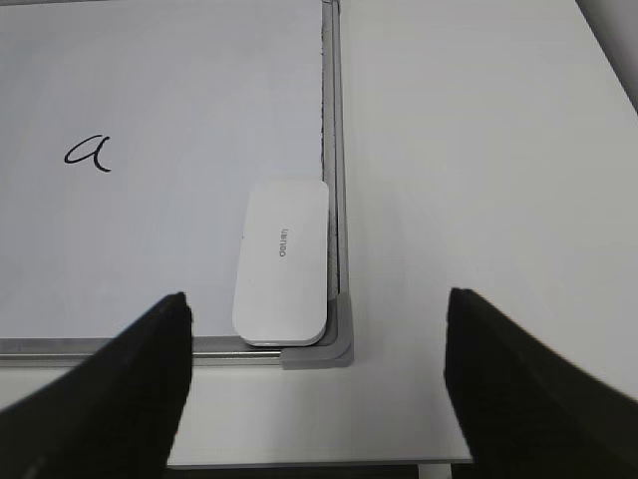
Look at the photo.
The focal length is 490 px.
How wide does the hand have to open to take the white eraser?
(1) 0.137 m
(2) 0.064 m
(2)
Range to the white eraser?
(1) 0.333 m
(2) 0.187 m
(1)
